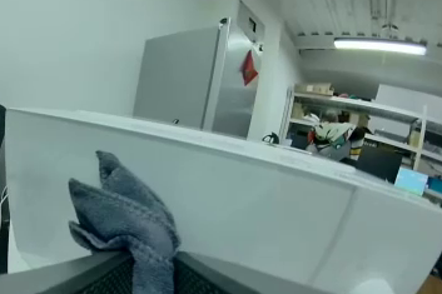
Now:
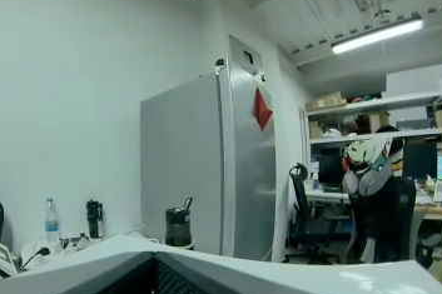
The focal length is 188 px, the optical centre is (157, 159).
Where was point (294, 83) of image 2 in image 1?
[290, 62]
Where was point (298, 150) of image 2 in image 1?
[277, 123]
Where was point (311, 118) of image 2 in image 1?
[296, 99]
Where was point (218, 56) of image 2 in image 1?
[223, 15]
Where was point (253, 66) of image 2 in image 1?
[254, 34]
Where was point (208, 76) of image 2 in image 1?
[210, 30]
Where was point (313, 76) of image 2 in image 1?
[310, 63]
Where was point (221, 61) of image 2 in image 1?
[224, 20]
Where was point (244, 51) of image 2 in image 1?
[250, 19]
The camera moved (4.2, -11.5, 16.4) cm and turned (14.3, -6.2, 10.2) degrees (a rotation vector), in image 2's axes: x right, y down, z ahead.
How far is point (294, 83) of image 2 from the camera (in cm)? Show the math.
Match in image 1: (290, 62)
Lens distortion: too large to triangulate
Depth by eye: about 246.0 cm
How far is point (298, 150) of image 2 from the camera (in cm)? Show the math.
Match in image 1: (277, 123)
Lens distortion: too large to triangulate
Depth by eye: about 232.3 cm
